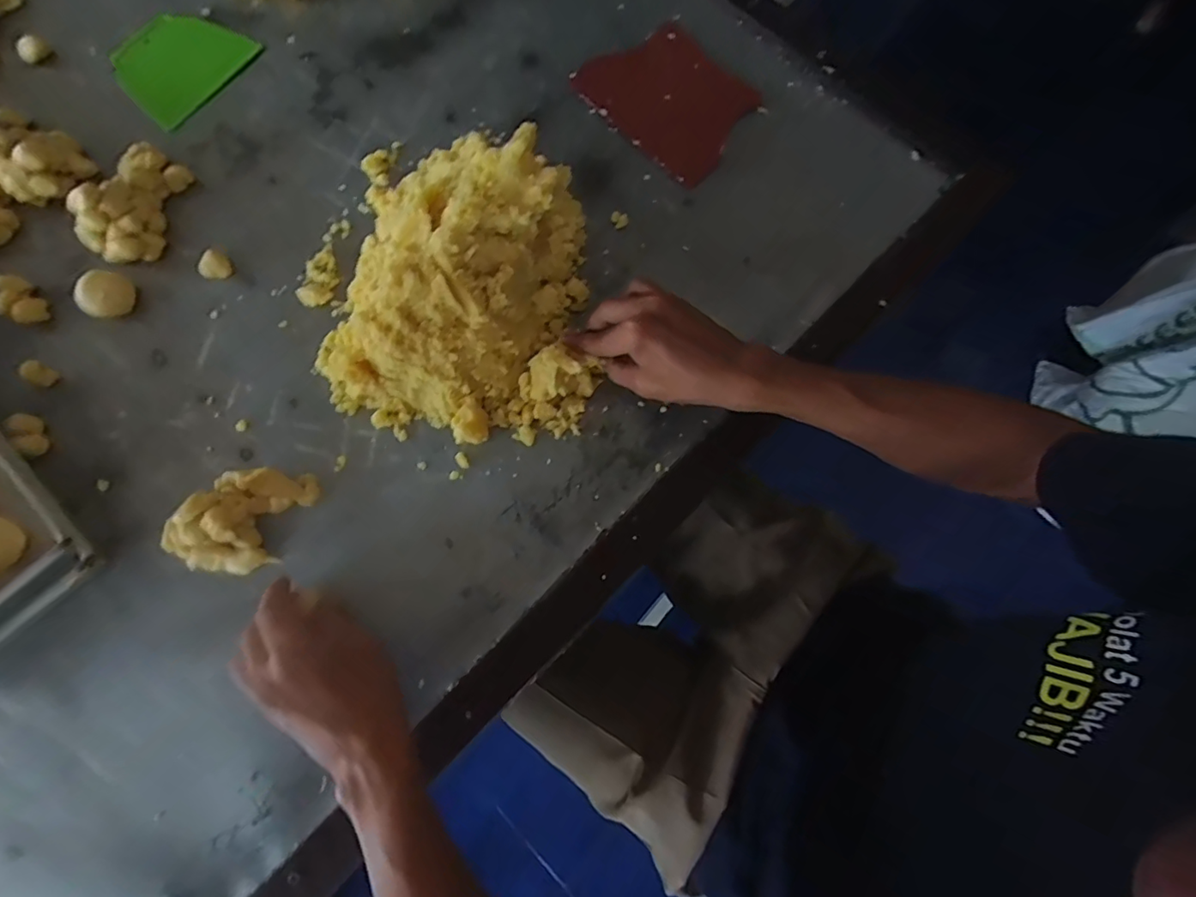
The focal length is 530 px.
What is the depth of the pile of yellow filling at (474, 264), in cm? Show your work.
Edge pixels: (470, 132), (468, 443)
Actual span ≈ 24.4 cm
Span in the image = √((470 − 468)² + (443 − 132)²) = 311 px
Depth = focal length × actual span / span in the image = 530 × 24.4 / 311 = 41.6 cm
